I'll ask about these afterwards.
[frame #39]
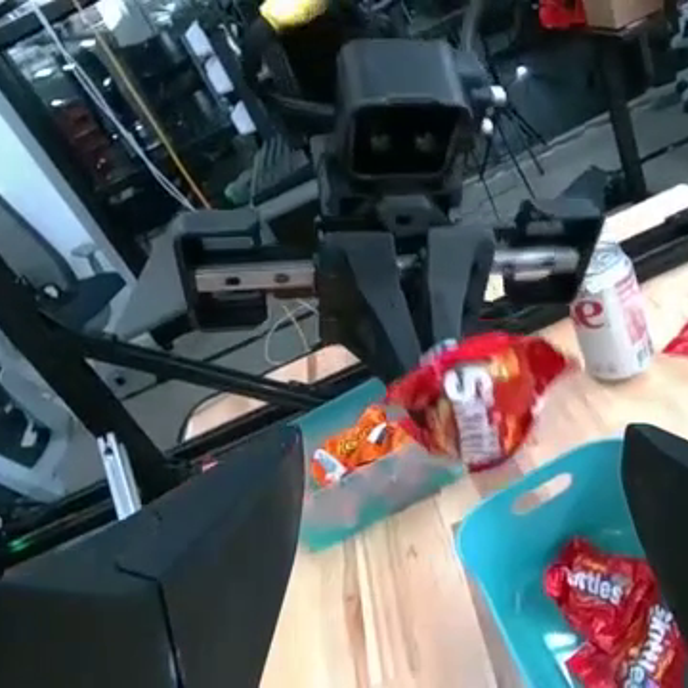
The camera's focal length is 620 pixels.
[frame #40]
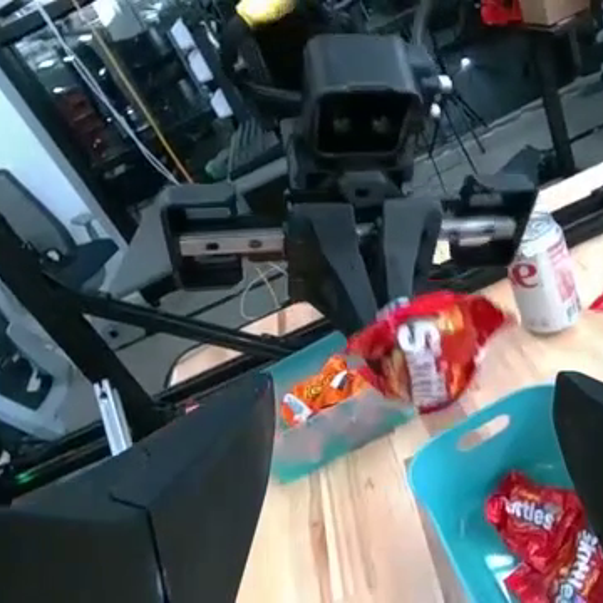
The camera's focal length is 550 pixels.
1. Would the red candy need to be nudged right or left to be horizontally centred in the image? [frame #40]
Left.
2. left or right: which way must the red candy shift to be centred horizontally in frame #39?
Left.
